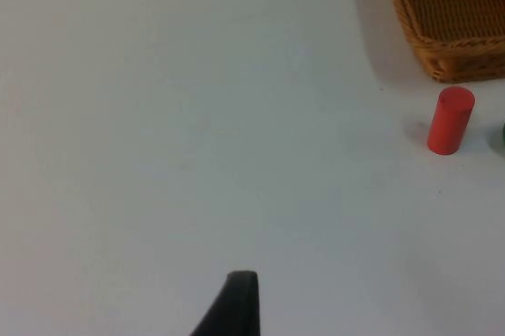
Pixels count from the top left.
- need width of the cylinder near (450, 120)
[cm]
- around 2.8 centimetres
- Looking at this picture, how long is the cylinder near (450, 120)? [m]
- around 0.065 metres
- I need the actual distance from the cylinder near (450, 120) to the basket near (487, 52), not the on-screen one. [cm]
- around 10.6 centimetres
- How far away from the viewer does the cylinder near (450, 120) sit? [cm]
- around 47.3 centimetres
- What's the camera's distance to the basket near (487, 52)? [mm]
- around 534 millimetres
